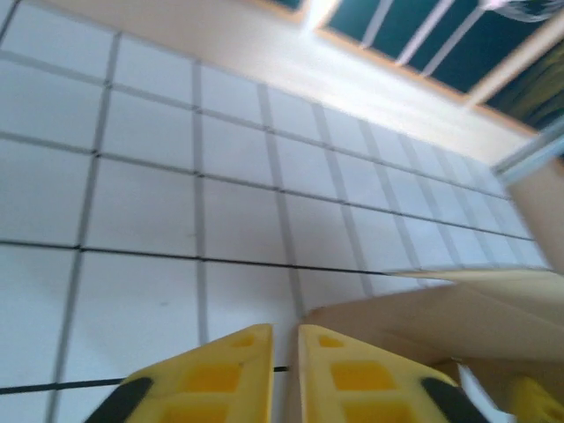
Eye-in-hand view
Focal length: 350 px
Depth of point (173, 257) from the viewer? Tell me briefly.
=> The distance from the camera to point (173, 257) is 312 millimetres.
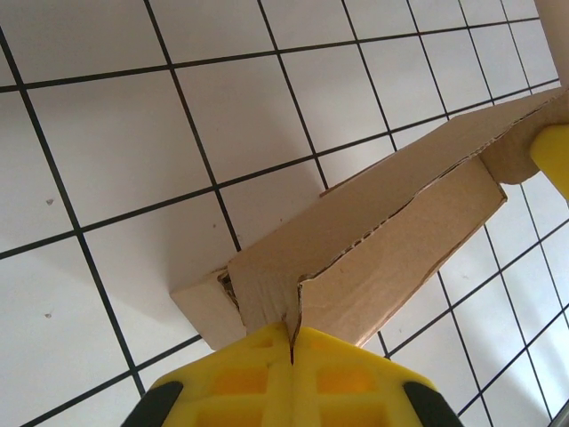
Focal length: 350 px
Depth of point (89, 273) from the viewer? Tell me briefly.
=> The distance from the camera to point (89, 273) is 230 millimetres.
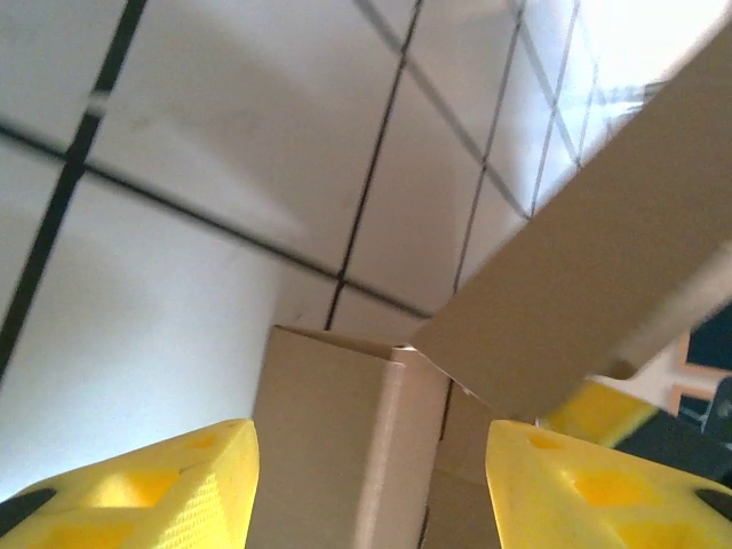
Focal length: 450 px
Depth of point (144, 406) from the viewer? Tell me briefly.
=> The distance from the camera to point (144, 406) is 120 millimetres.
